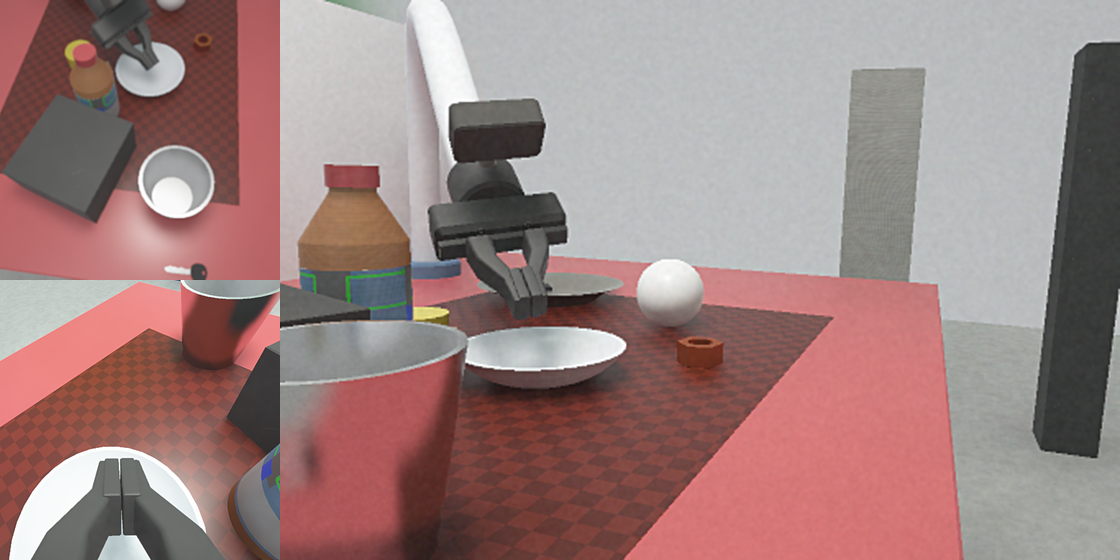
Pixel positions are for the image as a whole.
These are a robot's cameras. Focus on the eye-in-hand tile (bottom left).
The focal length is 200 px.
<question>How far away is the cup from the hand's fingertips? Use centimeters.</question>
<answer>~16.2 centimeters</answer>
